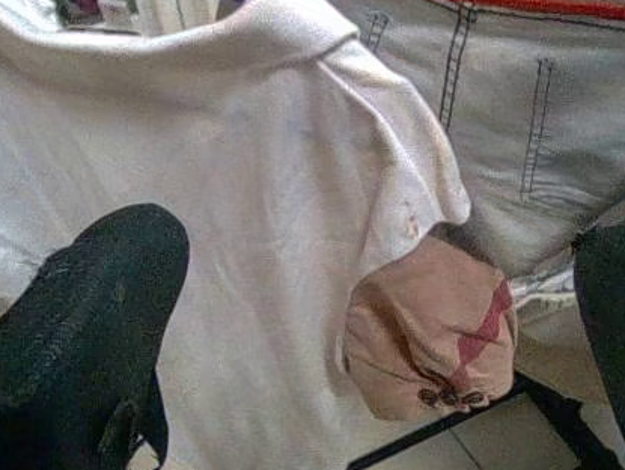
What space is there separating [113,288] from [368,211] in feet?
0.663

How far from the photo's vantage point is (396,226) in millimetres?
261

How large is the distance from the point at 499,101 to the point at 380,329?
14.9 centimetres

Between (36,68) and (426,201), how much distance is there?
0.596 ft

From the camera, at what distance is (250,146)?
10.48 inches

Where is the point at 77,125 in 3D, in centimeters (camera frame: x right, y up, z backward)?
(-11.5, 5.4, -30.0)

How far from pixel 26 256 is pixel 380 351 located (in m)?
0.238

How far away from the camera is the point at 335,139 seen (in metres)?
0.250

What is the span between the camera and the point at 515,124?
35.2 cm

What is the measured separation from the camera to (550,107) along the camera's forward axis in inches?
13.31

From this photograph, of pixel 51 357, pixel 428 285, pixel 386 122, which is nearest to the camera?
pixel 51 357

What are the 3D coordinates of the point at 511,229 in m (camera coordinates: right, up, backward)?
(0.123, 0.003, -0.376)

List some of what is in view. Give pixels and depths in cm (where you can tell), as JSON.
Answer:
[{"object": "shirt", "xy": [187, 131], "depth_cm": 27.6}, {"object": "red hanger", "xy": [547, 3]}]

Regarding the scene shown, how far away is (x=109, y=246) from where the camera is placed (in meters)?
0.081

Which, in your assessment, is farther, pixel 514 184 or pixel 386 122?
pixel 514 184

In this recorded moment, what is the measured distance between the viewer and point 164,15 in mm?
920

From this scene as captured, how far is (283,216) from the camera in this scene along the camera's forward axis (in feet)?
0.948

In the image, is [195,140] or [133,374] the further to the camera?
[195,140]
